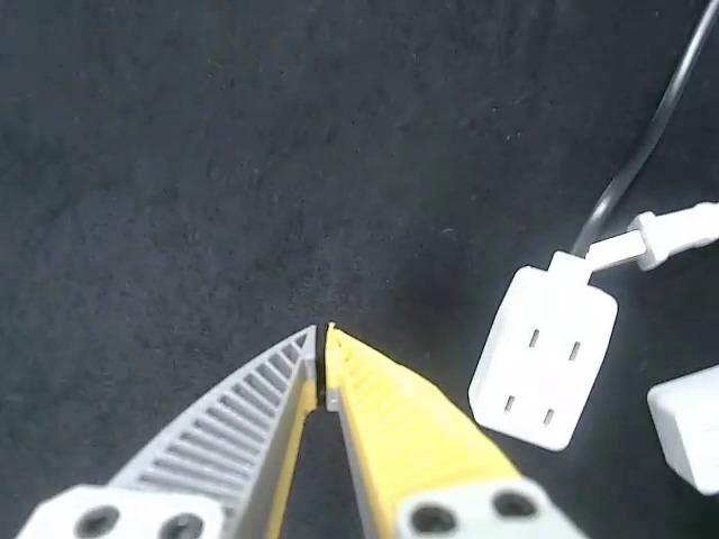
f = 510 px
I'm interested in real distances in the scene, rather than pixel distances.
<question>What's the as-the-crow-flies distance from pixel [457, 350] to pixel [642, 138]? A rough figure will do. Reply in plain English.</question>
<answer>The vector from pixel [457, 350] to pixel [642, 138] has a length of 87 mm.</answer>
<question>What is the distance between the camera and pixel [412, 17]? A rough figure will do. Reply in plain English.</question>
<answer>The range from the camera to pixel [412, 17] is 157 mm.</answer>
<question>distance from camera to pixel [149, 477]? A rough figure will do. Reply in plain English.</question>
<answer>From the lens, pixel [149, 477] is about 81 mm away.</answer>
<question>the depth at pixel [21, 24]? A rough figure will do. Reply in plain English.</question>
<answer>The z-distance from the camera to pixel [21, 24] is 160 mm.</answer>
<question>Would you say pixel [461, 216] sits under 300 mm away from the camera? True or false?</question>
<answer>True.</answer>
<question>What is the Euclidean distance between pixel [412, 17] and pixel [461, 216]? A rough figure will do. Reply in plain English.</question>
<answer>The direct distance between pixel [412, 17] and pixel [461, 216] works out to 63 mm.</answer>
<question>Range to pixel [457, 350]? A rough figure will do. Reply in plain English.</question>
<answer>Pixel [457, 350] appears at a camera distance of 167 mm.</answer>
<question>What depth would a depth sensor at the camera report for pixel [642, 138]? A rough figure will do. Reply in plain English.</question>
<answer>From where the picture was taken, pixel [642, 138] is about 159 mm away.</answer>
